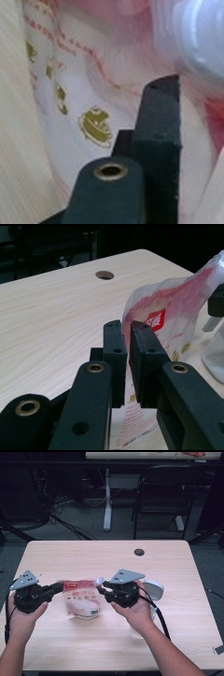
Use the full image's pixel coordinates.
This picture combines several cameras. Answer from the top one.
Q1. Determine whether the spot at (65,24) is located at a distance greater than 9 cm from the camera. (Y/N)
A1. Y

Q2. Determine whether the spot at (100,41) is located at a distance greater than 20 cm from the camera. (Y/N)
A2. N

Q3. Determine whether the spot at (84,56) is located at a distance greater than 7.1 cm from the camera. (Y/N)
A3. Y

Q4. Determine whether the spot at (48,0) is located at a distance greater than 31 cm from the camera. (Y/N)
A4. N

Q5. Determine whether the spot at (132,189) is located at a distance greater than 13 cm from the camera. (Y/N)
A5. N

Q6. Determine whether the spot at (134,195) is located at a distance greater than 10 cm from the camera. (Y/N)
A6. N

